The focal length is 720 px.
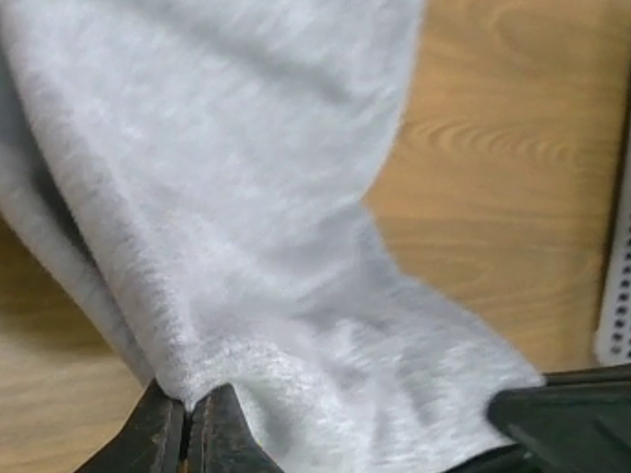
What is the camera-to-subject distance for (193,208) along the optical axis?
265 millimetres

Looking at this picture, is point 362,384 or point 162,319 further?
point 362,384

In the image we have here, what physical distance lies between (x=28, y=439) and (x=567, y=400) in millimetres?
190

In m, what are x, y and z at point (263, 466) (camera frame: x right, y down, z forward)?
(-0.007, 0.030, 0.092)

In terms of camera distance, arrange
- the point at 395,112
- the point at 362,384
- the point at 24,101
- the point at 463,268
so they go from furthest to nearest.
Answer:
the point at 463,268
the point at 395,112
the point at 362,384
the point at 24,101

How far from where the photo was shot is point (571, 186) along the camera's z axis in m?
0.535

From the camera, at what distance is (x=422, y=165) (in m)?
0.402

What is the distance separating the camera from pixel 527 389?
257 millimetres

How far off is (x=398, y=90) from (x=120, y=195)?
0.676 ft

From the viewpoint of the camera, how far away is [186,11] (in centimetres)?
26.7

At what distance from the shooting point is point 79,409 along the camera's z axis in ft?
0.844

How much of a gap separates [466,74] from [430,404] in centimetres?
23.6

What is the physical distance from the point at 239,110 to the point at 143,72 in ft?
0.154

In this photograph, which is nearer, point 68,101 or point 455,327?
point 68,101

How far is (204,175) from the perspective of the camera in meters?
0.275

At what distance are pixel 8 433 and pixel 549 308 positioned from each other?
40.7 cm

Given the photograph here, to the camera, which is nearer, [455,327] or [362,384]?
[362,384]

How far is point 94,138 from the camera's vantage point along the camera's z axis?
212 millimetres

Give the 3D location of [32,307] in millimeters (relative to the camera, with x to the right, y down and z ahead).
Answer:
(-99, 24, 240)

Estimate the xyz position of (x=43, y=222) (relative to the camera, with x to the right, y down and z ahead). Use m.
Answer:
(-0.081, -0.004, 0.208)

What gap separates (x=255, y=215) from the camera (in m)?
0.293

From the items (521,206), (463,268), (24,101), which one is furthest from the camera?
(521,206)

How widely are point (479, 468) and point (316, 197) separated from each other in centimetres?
26.7
